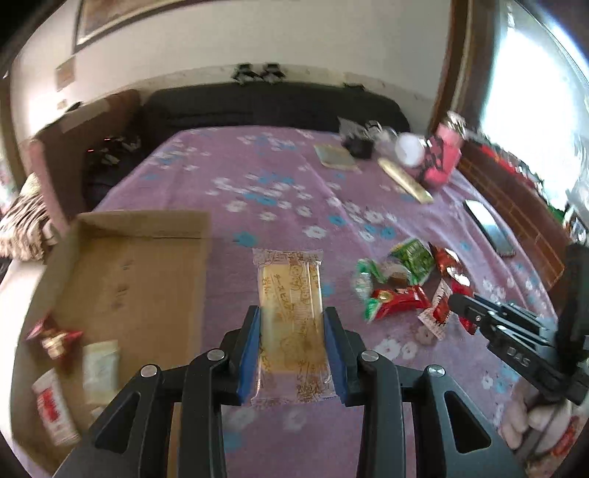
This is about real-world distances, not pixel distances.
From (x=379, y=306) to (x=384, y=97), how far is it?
5.369ft

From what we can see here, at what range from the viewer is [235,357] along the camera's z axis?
7.5 cm

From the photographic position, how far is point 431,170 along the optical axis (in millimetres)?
441

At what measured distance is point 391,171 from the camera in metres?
0.42

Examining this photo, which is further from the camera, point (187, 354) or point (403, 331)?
point (403, 331)

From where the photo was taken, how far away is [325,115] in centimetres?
120.6

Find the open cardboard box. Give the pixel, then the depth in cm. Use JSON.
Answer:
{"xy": [143, 264], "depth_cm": 21.1}

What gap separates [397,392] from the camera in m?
0.05

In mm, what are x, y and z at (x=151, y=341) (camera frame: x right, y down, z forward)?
(-121, 77, 159)

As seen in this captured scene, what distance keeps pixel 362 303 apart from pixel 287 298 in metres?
0.12

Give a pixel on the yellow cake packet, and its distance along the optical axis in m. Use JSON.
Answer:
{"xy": [292, 323], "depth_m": 0.117}

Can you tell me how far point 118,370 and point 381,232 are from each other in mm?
343

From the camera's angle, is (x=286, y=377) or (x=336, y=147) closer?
(x=286, y=377)

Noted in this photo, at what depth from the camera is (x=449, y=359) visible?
0.17 meters

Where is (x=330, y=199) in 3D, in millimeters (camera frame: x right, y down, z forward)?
(61, -84, 336)

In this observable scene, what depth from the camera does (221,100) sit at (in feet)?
3.69

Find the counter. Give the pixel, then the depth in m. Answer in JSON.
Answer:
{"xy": [286, 206], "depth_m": 0.312}

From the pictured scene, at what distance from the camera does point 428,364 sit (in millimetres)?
173

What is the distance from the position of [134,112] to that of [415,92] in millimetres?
2121

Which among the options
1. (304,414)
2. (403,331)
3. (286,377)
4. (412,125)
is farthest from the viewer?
(412,125)
